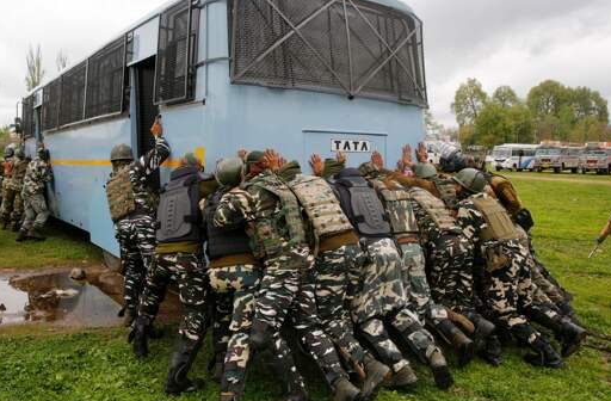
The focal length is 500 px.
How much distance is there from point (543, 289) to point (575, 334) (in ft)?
3.00

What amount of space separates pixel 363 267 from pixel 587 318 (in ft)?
10.7

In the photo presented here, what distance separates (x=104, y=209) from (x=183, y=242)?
12.4ft

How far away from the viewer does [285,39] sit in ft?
16.6

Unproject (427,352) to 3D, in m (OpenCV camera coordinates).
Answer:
(0.97, 1.21, 3.98)

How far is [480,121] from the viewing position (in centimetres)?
6478

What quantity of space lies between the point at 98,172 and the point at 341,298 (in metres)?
5.06

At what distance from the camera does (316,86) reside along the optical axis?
17.3 ft

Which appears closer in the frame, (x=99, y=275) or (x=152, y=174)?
(x=152, y=174)

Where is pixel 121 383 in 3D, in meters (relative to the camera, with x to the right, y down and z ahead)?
(-1.48, 1.47, 3.95)

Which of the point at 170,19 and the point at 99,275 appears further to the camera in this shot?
the point at 99,275

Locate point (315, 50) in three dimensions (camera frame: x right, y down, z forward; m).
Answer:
(0.10, -1.57, 5.31)

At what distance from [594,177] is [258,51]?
34.0m

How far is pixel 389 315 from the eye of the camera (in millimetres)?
4206

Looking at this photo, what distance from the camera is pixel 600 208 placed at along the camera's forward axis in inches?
631

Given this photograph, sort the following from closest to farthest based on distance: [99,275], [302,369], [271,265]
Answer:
[271,265]
[302,369]
[99,275]

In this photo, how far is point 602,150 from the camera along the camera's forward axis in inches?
1467

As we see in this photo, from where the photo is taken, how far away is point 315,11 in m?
5.34

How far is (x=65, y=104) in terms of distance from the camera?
913cm

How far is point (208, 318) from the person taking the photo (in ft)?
13.3

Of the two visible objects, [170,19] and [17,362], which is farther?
[170,19]

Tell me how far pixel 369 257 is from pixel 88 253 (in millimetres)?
6858

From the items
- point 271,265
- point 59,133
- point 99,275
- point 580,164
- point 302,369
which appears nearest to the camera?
point 271,265
